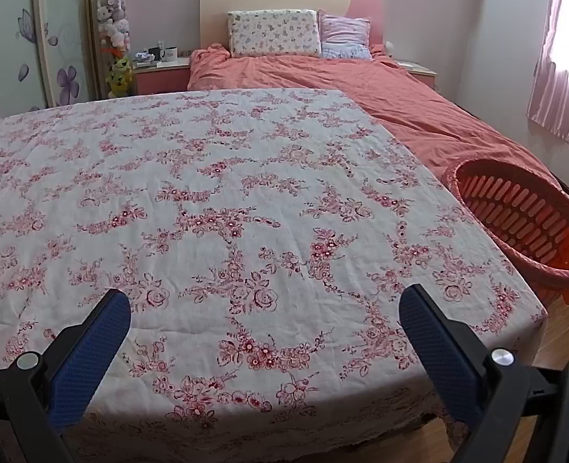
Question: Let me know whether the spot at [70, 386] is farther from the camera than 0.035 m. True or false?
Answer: true

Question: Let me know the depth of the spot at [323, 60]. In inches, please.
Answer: 80.6 in

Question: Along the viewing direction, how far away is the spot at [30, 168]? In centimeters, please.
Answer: 33.3 cm

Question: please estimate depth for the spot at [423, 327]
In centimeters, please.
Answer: 9.5 cm

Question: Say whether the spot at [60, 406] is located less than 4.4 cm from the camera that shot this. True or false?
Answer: false

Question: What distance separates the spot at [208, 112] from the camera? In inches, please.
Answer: 19.4 in

